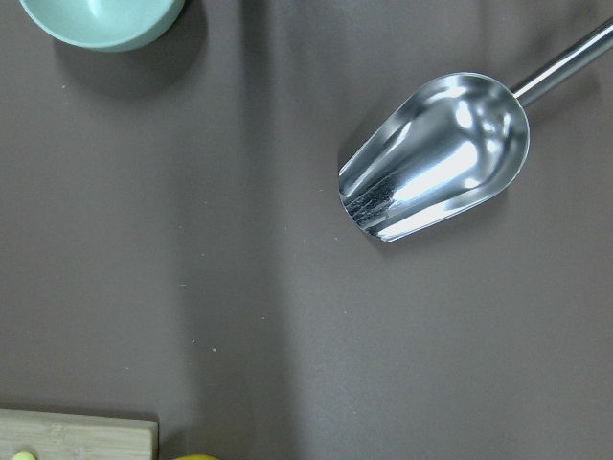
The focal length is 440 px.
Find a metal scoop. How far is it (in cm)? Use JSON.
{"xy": [452, 148], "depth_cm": 34.8}
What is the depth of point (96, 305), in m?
0.389
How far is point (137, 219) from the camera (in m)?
0.384
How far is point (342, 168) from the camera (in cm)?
36.6
